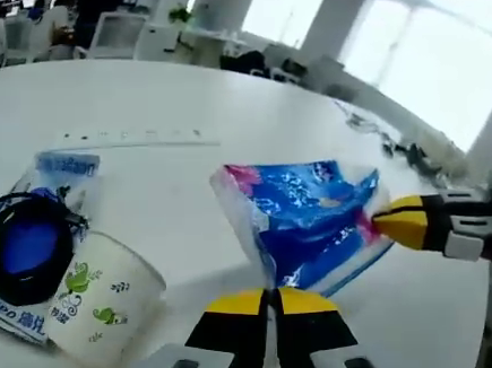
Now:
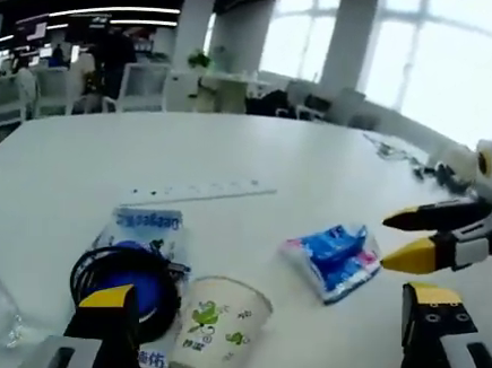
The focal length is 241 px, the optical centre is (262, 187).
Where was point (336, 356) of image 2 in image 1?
hidden
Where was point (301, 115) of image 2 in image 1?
[275, 77]
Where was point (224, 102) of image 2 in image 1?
[200, 58]
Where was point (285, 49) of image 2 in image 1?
[270, 12]
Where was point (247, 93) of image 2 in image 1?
[223, 50]
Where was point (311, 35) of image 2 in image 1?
[299, 2]
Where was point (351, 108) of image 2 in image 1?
[328, 77]
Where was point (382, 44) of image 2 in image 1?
[372, 21]
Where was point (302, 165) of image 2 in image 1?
[259, 121]
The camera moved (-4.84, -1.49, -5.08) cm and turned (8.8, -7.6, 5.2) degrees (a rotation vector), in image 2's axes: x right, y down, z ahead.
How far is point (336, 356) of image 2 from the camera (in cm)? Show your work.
Match in image 1: hidden, so can't triangulate
Depth by eye ~ 19.1 cm
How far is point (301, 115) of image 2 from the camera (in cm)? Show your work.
Match in image 1: (275, 77)
Lens distortion: too large to triangulate
Depth by eye ~ 244.0 cm
